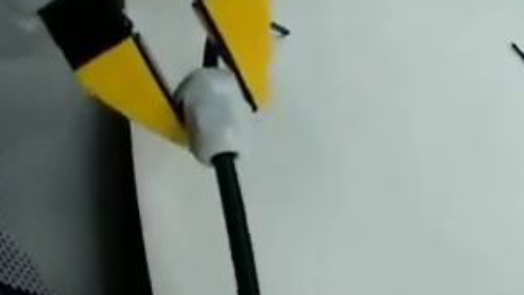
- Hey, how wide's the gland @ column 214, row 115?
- 2.0 cm wide.
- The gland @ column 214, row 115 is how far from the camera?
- It's roughly 10.8 cm from the lens.
